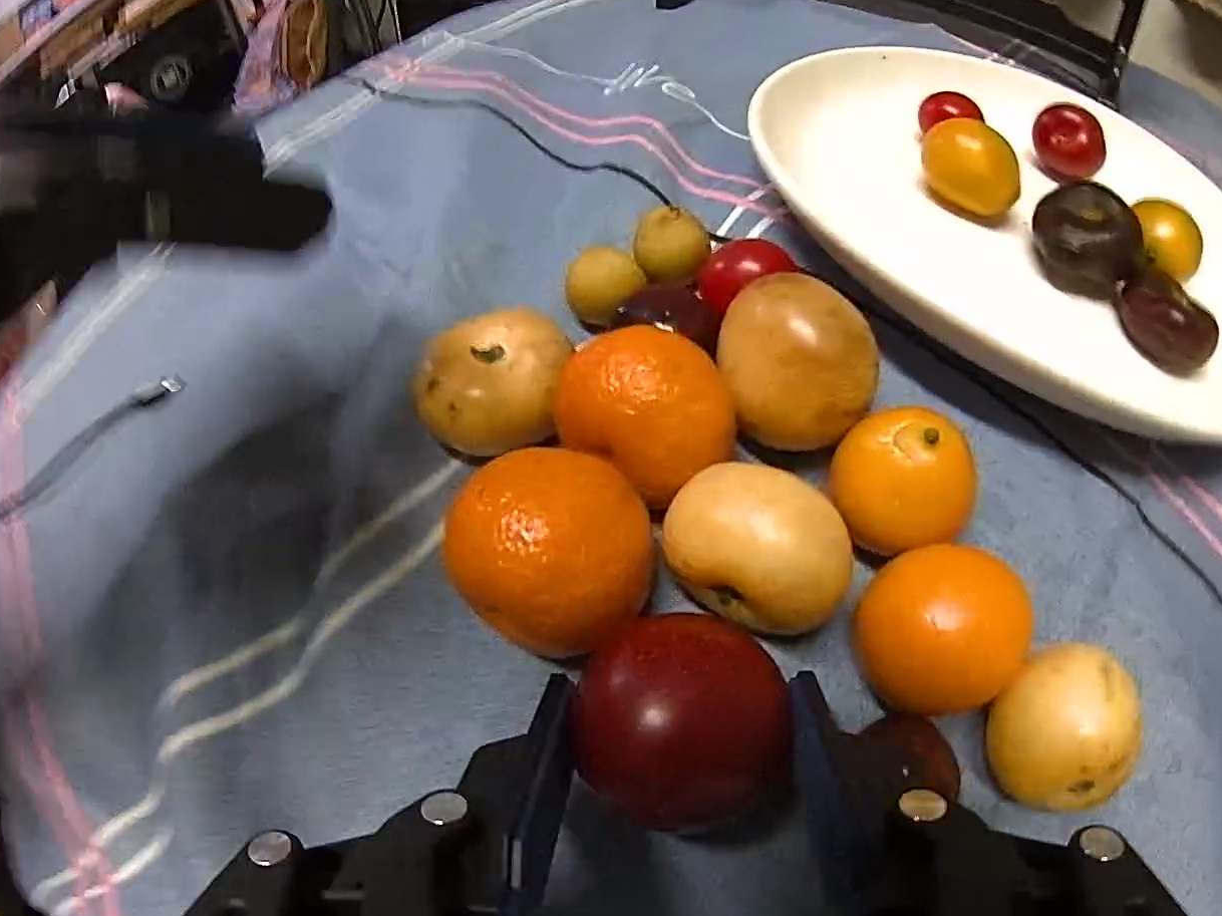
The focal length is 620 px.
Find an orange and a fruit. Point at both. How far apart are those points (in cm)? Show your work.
Orange: at (546, 533), depth ≈ 11.6 cm
Fruit: at (752, 542), depth ≈ 11.9 cm
Difference in the image plane ≈ 4.0 cm
Depth difference = 11.9 − 11.6 = 0.3 cm
Distance = √(difference in the image plane² + depth difference²) = √(4.0² + 0.3²) = 4.0 cm
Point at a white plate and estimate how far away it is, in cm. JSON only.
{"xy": [836, 115], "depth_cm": 22.5}
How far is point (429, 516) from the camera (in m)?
0.16
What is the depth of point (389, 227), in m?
0.22
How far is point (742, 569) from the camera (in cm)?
12.0
